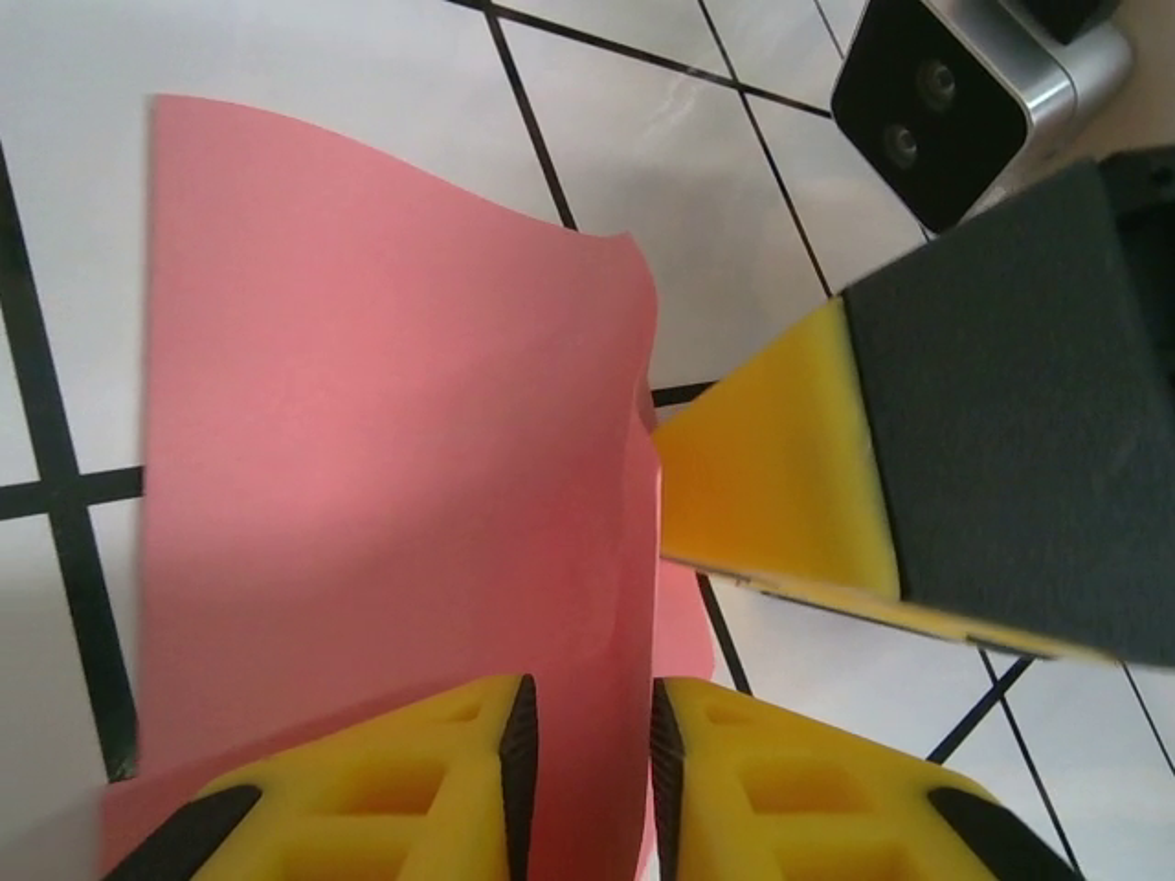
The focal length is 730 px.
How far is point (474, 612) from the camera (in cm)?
11.3
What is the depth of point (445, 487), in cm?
11.7
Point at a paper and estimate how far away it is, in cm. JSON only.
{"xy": [401, 463], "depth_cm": 11.4}
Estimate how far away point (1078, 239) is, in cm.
7.7
